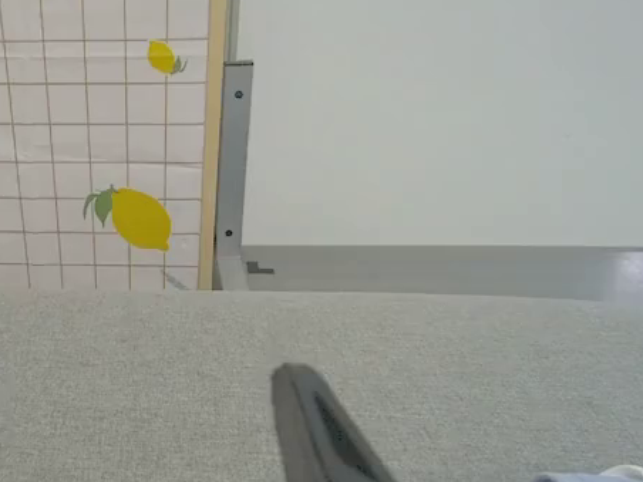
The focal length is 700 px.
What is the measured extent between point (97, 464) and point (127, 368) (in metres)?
0.08

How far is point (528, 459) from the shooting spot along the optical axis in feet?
1.15

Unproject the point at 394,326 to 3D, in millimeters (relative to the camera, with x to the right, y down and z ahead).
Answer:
(43, 54, 458)

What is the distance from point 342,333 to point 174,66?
0.55m

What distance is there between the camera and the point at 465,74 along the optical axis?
1.14m

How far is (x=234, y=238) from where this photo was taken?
1.15 meters

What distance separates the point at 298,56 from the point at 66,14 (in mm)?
361

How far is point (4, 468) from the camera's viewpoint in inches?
10.99

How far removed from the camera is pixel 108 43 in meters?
0.85

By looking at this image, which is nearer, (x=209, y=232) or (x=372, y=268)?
(x=209, y=232)

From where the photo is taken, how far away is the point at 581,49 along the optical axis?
115.5 cm

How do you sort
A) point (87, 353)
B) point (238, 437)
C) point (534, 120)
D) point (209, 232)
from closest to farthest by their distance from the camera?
point (238, 437) → point (87, 353) → point (209, 232) → point (534, 120)

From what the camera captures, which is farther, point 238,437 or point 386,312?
point 386,312

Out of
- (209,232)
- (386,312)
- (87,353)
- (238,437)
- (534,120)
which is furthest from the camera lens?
(534,120)

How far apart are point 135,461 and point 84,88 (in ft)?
2.21

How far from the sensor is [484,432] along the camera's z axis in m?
0.36

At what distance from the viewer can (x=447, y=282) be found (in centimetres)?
129.4

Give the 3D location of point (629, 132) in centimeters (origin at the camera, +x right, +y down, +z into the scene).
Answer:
(43.7, -15.2, 122.6)

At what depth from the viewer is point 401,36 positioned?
1095 mm

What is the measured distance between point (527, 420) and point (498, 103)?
0.85 meters

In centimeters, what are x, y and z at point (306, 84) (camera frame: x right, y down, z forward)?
(-2.5, -22.6, 109.7)

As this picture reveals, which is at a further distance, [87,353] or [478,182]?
[478,182]

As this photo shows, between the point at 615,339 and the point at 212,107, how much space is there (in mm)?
572
